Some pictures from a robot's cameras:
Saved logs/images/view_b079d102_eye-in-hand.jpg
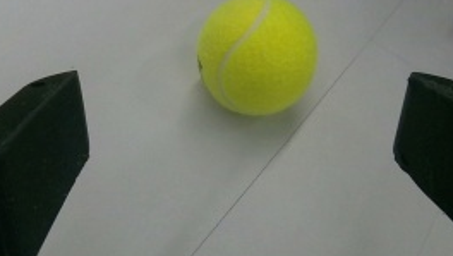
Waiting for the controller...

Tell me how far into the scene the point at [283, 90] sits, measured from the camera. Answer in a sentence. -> The camera is separated from the point at [283, 90] by 19.0 centimetres.
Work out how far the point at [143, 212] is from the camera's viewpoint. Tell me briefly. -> The depth of the point at [143, 212] is 18.7 centimetres.
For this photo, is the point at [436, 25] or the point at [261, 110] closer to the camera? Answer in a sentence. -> Between the point at [436, 25] and the point at [261, 110], the one closer to the camera is the point at [261, 110].
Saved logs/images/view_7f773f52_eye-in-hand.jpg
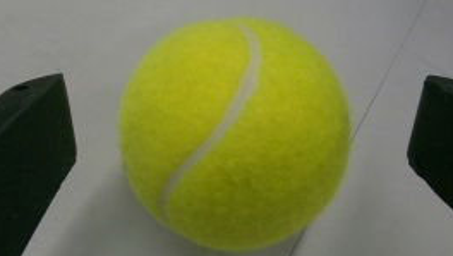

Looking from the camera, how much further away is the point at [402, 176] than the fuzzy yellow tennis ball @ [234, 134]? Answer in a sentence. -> The depth gap between the fuzzy yellow tennis ball @ [234, 134] and the farther point at [402, 176] is 7.6 centimetres.
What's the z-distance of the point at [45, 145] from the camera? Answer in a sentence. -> The range from the camera to the point at [45, 145] is 8.0 centimetres.
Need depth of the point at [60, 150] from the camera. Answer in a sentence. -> The photo places the point at [60, 150] at a depth of 8.6 centimetres.
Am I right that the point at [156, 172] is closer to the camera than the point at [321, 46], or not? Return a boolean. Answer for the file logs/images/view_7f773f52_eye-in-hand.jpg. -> true
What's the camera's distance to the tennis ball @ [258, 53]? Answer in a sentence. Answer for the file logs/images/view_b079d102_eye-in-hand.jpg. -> From the lens, the tennis ball @ [258, 53] is about 18.0 centimetres away.
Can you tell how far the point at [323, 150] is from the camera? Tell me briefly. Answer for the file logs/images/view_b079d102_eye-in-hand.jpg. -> The point at [323, 150] sits 22.5 centimetres from the camera.
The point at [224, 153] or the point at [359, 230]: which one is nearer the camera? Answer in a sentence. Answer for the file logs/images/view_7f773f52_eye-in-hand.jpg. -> Depth-wise, of the point at [224, 153] and the point at [359, 230], the nearer is the point at [224, 153].
